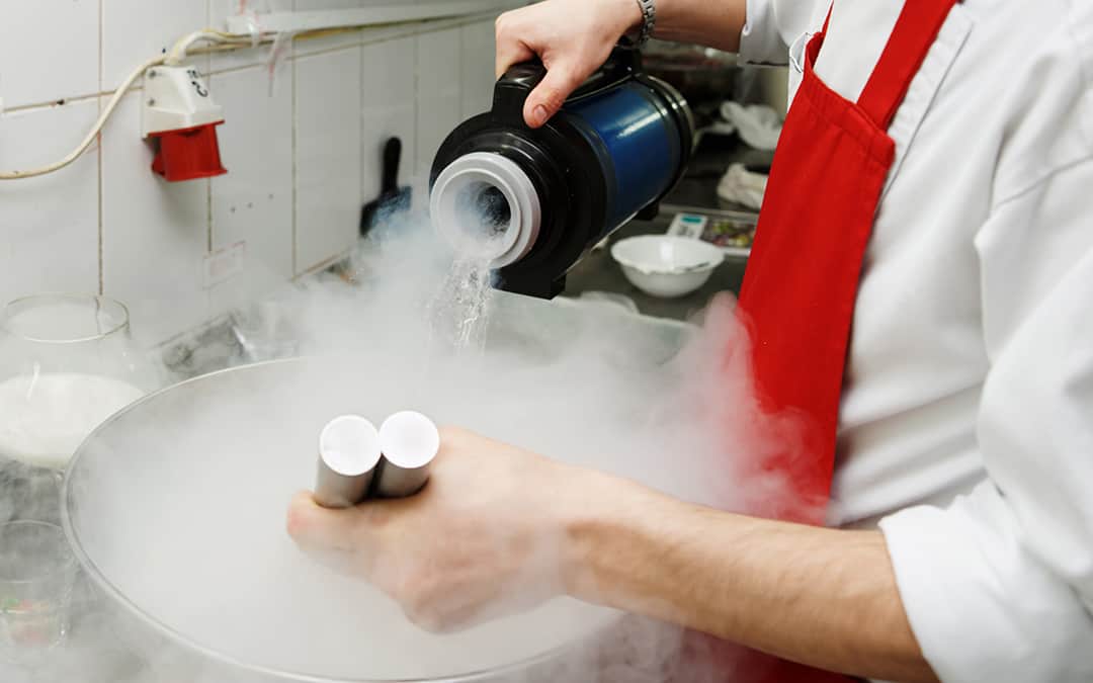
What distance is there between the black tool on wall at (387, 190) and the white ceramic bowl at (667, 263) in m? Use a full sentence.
The 3D distance between the black tool on wall at (387, 190) and the white ceramic bowl at (667, 263) comes to 0.44 meters.
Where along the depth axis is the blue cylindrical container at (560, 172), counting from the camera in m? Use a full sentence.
The blue cylindrical container at (560, 172) sits 1.28 meters from the camera.
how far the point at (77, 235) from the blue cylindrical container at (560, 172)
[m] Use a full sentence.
The actual distance between the point at (77, 235) and the blue cylindrical container at (560, 172) is close to 0.57 meters.
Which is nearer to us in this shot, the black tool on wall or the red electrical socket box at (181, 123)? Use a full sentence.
Comparing the black tool on wall and the red electrical socket box at (181, 123), the smaller distance from the camera belongs to the red electrical socket box.
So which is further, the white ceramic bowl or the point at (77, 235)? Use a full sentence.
Ranking the white ceramic bowl and the point at (77, 235) by depth, the farther comes out as the white ceramic bowl.
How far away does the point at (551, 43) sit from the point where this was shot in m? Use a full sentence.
The z-distance from the camera to the point at (551, 43) is 1.36 meters.
